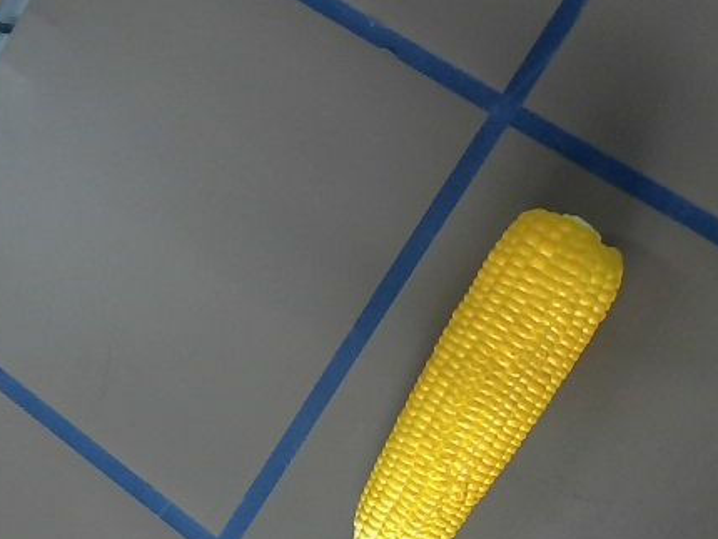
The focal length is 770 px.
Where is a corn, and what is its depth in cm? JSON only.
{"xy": [530, 314], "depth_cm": 28.8}
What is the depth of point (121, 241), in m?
0.373
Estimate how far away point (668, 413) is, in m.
0.319
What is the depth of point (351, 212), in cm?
34.8
